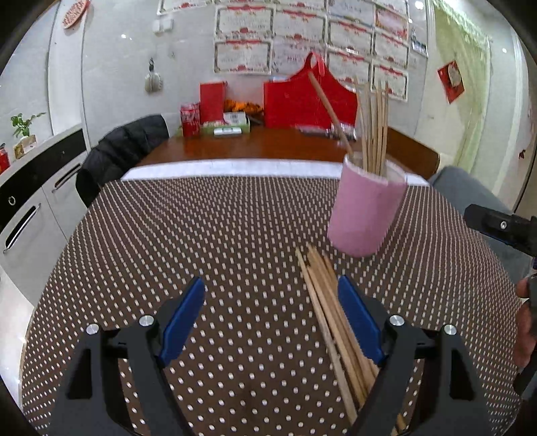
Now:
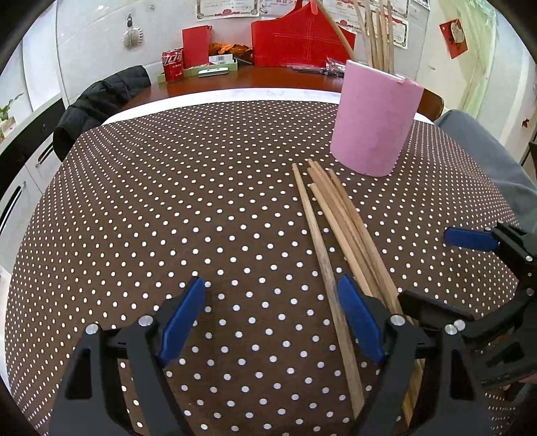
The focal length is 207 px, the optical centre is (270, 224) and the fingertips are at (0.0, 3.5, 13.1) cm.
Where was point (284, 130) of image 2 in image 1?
[290, 211]
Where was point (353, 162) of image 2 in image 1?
[345, 247]
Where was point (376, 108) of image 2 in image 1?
[364, 209]
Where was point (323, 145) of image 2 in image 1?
[322, 228]
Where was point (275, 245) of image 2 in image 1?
[280, 319]
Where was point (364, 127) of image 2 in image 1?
[354, 222]
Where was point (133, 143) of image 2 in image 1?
[157, 209]
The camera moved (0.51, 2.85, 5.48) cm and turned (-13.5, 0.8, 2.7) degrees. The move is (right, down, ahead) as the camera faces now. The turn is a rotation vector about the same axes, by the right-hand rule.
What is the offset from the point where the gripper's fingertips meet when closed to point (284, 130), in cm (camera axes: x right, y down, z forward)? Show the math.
Match in image 1: (290, 211)
Lens distortion: too large to triangulate
Depth ≈ 24.0 cm
Right of the camera ≈ 1.8 cm
Down from the camera ≈ -11.8 cm
Offset = (right, down, depth) − fingertips = (1.8, -11.8, 24.0) − (0.0, 3.5, 13.1) = (1.8, -15.3, 10.9) cm
If I closed now, would that point be between the fingertips? no
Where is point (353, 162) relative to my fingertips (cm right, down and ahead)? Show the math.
Match in image 1: (345, 247)
Lens distortion: too large to triangulate
Depth ≈ 19.2 cm
Right of the camera ≈ 8.5 cm
Down from the camera ≈ -6.4 cm
Offset = (right, down, depth) − fingertips = (8.5, -6.4, 19.2) − (0.0, 3.5, 13.1) = (8.5, -9.9, 6.1) cm
If I closed now, would that point be between the fingertips? no
